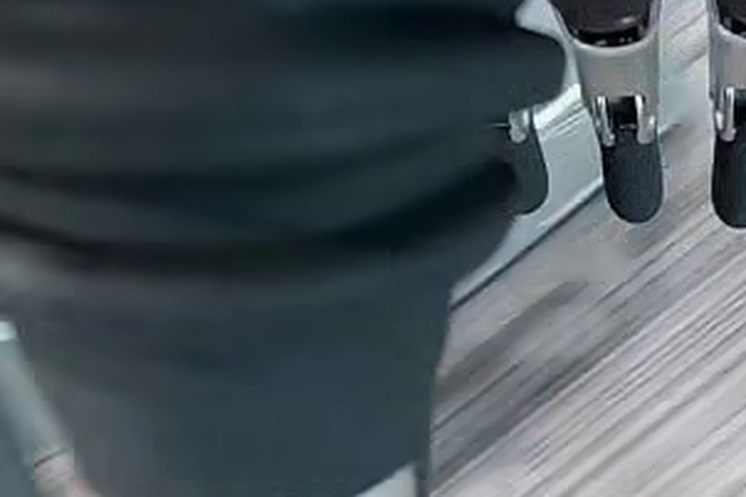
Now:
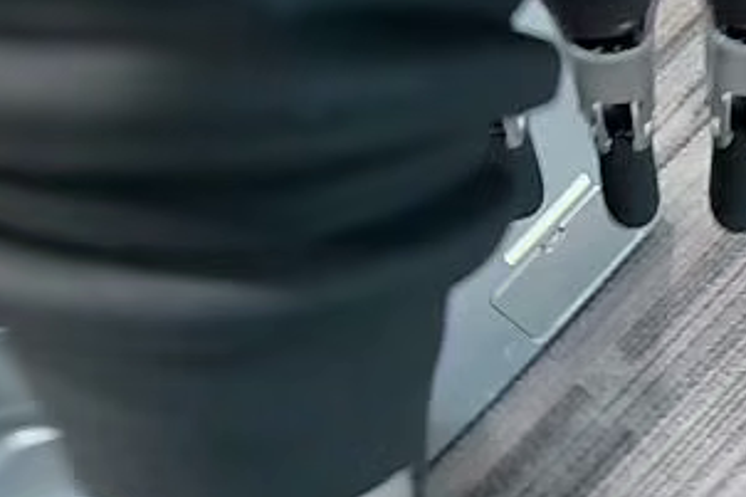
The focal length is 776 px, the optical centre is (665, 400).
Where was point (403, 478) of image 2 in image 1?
on the gripper
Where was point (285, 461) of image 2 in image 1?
on the gripper
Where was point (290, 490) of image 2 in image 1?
on the gripper
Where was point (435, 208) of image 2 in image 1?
on the gripper
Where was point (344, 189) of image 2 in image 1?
on the gripper
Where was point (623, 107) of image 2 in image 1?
on the gripper
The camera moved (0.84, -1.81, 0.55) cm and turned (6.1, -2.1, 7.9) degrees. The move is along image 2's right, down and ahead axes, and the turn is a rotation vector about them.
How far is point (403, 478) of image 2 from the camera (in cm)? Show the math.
In image 1: it moves with the camera, so can't triangulate
Estimated depth ≈ 8.0 cm
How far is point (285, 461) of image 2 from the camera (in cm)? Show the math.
In image 1: it moves with the camera, so can't triangulate
Estimated depth ≈ 6.5 cm
